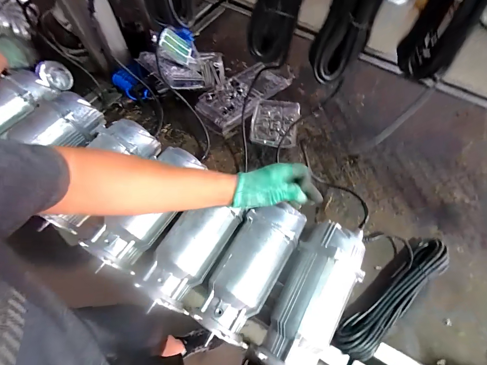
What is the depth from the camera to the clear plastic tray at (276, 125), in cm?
78.0
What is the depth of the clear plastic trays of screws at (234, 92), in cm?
83.5
